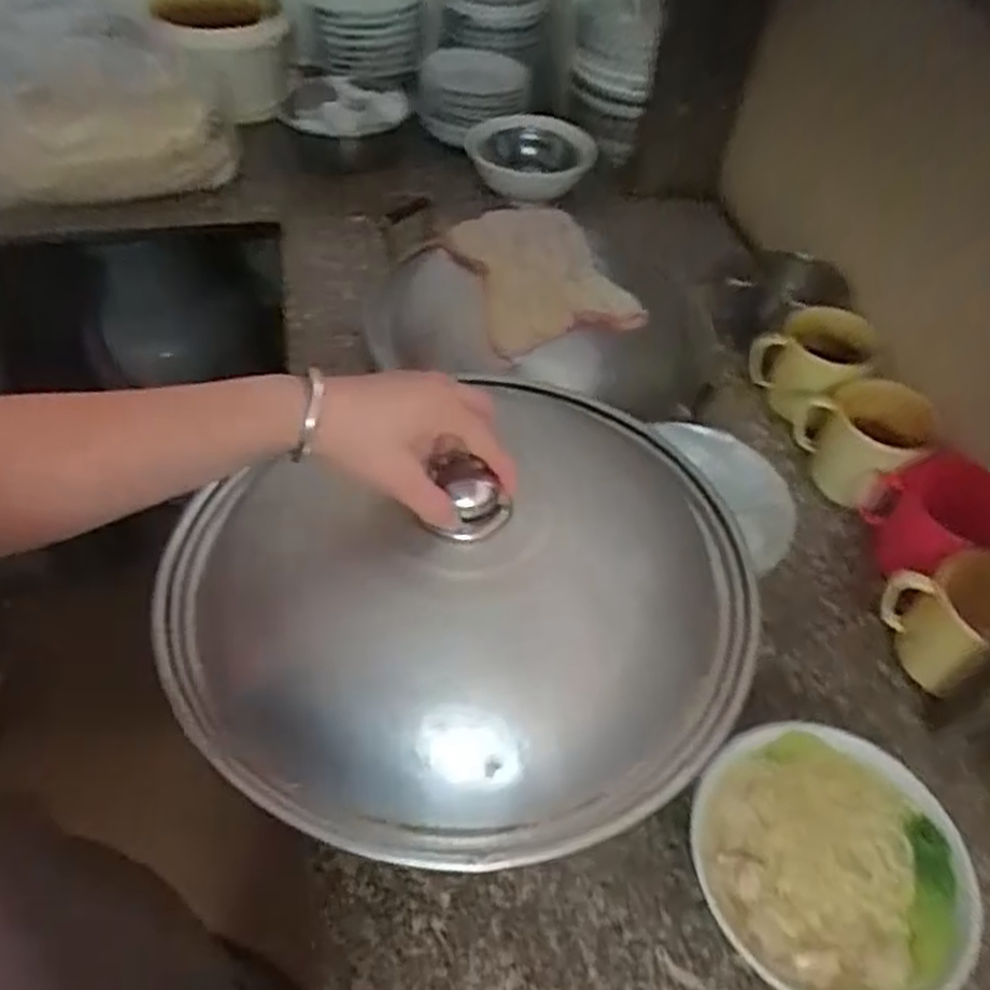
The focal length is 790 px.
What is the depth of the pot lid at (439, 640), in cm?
48.8
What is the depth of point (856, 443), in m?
0.743
